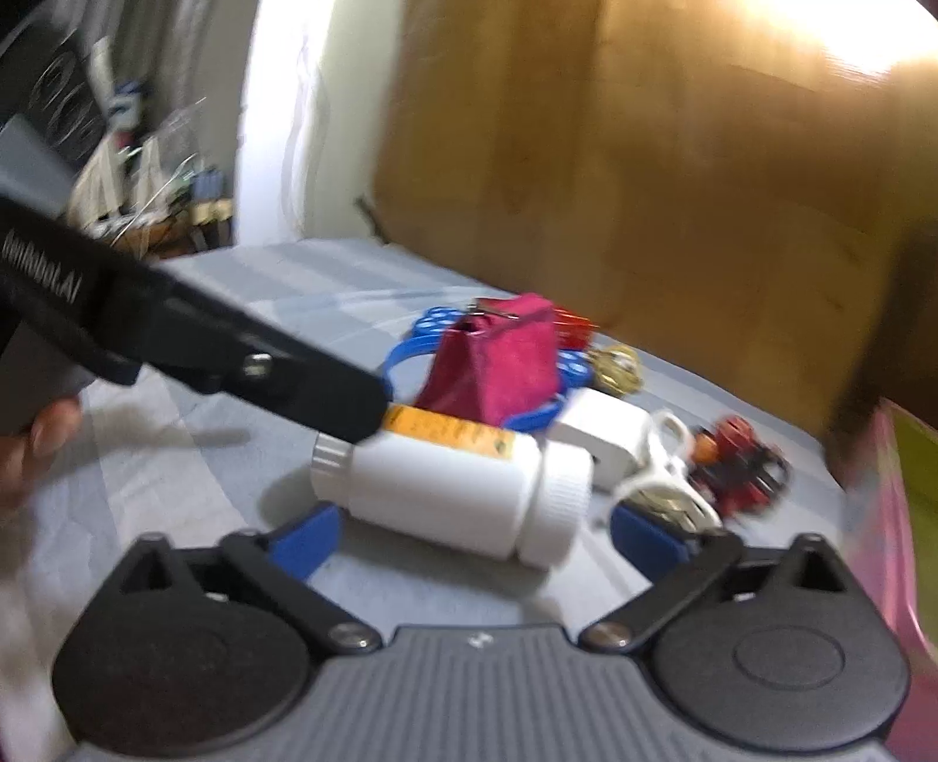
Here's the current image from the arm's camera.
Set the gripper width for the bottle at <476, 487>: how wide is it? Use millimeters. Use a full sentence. The width of the bottle at <476, 487> is 47 mm.
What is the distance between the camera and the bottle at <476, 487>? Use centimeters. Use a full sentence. Relative to the camera, the bottle at <476, 487> sits at a depth of 14.8 cm.
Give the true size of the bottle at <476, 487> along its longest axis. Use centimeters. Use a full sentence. Taking its longest dimension, the bottle at <476, 487> measures about 10.3 cm.
